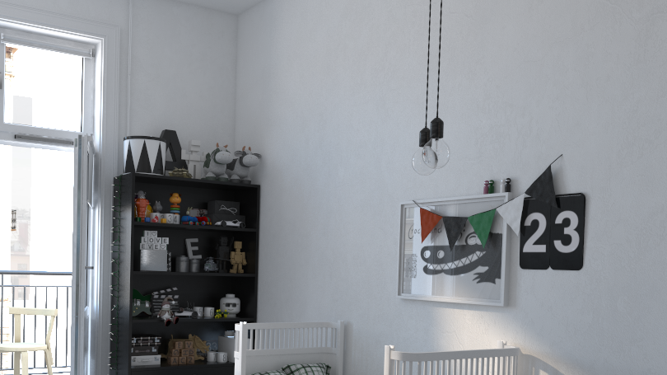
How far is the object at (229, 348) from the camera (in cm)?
508.4
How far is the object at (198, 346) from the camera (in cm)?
498.0
